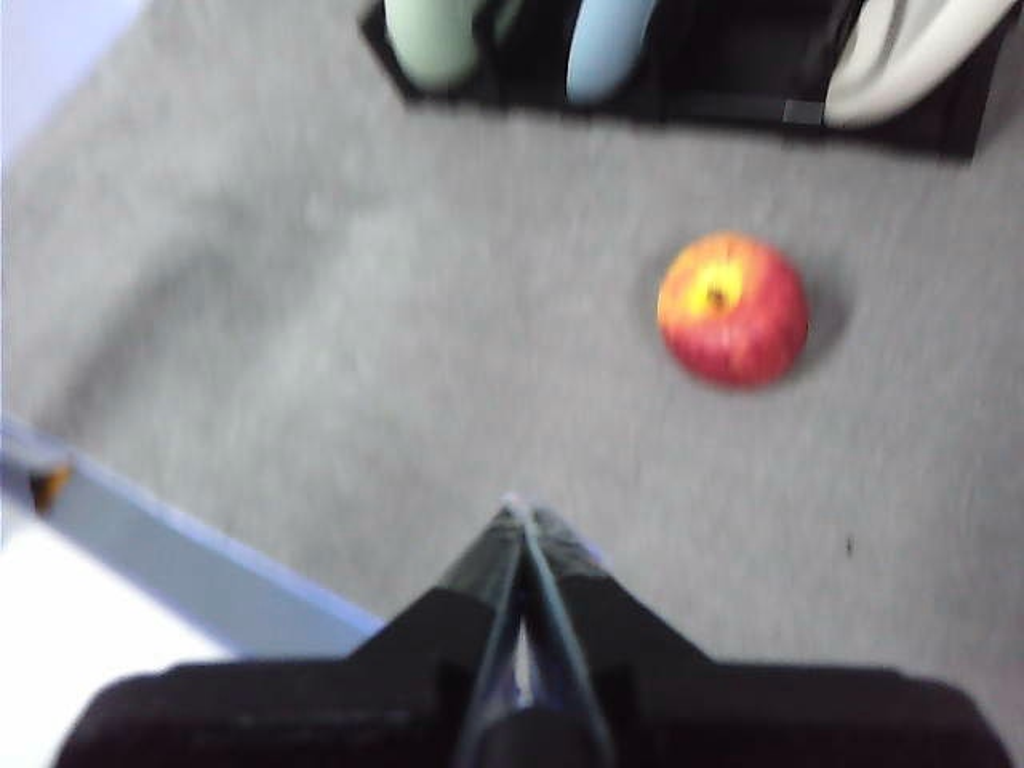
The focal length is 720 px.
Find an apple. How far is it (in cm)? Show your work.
Position in the image: (730, 296)
Edge pixels: (664, 278), (804, 342)
Size in pixels = sqrt((804 - 664)^2 + (342 - 278)^2) = 154 px
True size: about 7.1 cm
Distance = focal length * true size / size in pixels = 720 * 7.1 / 154 = 33.2 cm
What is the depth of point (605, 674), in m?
0.072
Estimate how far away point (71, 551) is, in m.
0.482
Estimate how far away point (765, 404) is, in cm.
36.8
